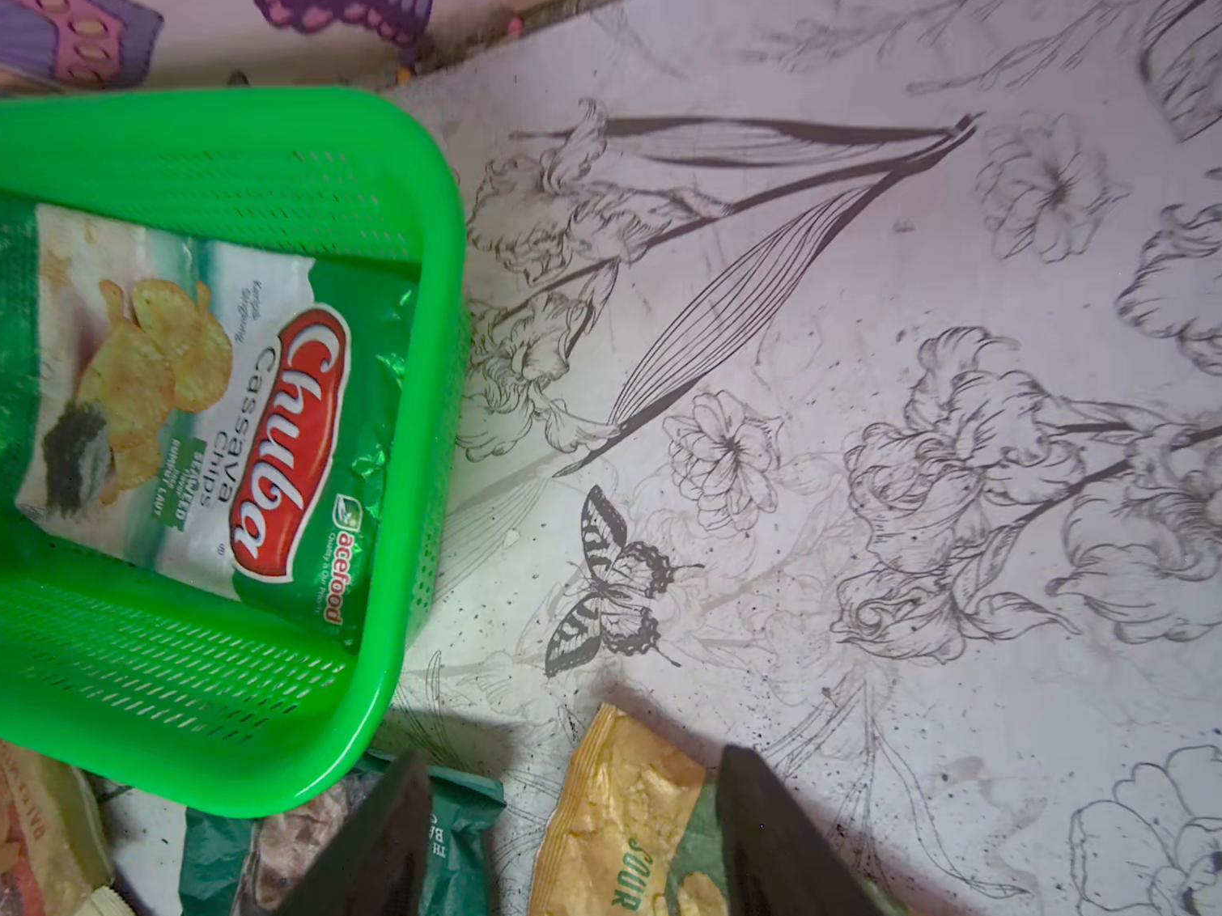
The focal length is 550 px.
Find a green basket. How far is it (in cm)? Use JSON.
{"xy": [113, 668], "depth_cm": 24.5}
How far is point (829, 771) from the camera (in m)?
0.24
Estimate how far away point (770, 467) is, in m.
0.26
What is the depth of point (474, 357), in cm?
30.1
